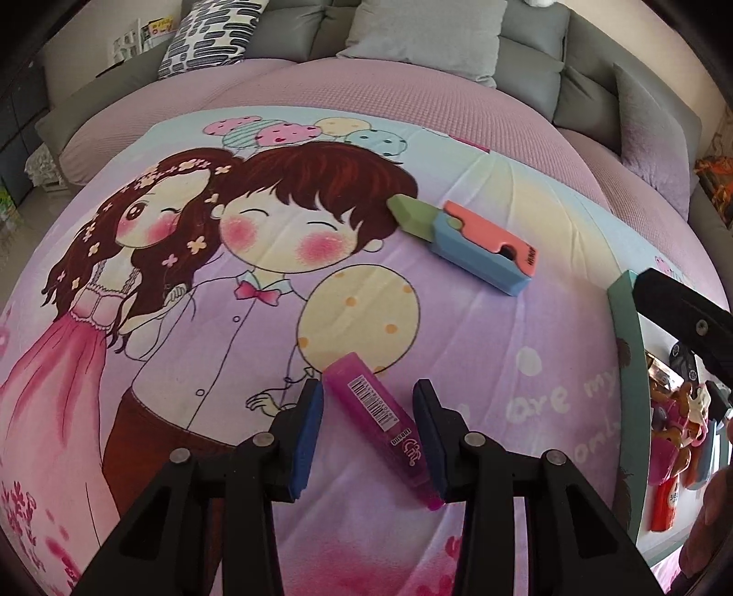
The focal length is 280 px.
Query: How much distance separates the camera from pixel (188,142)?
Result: approx. 21.0 centimetres
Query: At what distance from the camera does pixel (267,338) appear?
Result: approx. 13.4 centimetres
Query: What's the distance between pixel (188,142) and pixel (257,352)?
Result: approx. 25.2 centimetres
